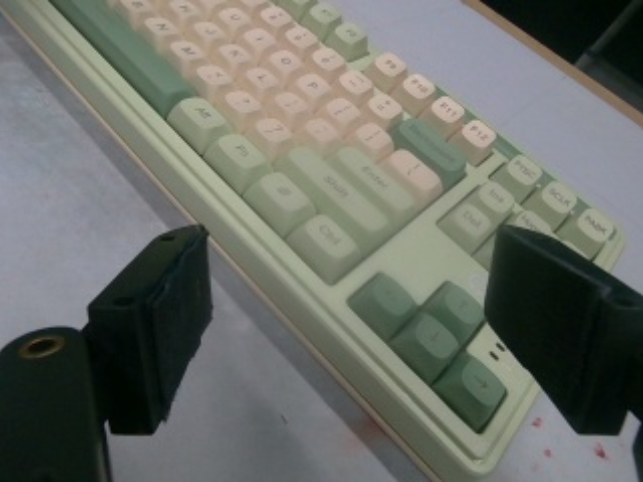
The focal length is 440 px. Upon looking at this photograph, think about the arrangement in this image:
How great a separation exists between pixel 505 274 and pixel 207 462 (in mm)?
97

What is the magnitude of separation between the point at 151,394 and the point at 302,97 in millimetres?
157

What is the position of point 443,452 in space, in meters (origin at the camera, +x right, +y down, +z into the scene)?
(0.036, 0.063, 0.131)

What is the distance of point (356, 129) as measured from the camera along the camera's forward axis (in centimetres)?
19.1

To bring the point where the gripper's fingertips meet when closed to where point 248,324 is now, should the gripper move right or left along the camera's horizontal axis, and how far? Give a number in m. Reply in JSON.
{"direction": "left", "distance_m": 0.033}

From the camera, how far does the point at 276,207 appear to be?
15.4 centimetres

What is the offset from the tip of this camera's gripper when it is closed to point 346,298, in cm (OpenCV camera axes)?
(0.1, 1.3, 3.6)

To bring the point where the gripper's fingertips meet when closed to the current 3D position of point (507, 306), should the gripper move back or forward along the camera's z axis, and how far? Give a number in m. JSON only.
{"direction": "back", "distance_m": 0.019}

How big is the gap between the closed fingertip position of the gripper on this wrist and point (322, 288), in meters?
0.04

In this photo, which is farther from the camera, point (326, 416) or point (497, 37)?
point (497, 37)

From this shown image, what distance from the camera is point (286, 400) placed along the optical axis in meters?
0.14

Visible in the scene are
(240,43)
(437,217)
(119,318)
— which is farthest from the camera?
(240,43)

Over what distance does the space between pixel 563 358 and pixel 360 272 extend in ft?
0.27

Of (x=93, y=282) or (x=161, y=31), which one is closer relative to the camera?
(x=93, y=282)

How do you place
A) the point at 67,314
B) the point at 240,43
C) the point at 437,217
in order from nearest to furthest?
the point at 67,314
the point at 437,217
the point at 240,43

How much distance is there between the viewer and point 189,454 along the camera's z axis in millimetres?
125

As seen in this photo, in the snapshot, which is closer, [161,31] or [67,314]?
[67,314]

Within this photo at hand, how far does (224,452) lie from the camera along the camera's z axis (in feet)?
0.42

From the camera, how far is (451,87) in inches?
12.22

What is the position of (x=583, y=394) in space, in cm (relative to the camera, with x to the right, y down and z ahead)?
(4.4, 2.6, 7.4)

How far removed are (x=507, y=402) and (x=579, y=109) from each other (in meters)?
0.31

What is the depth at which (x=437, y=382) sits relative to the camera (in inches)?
5.49

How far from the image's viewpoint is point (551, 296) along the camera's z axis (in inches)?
3.21

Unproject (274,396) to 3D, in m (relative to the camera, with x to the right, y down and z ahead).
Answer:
(-0.015, 0.051, 0.142)

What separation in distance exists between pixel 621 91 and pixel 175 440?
1.72 meters

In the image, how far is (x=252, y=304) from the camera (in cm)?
15.9

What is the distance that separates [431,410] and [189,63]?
164 mm
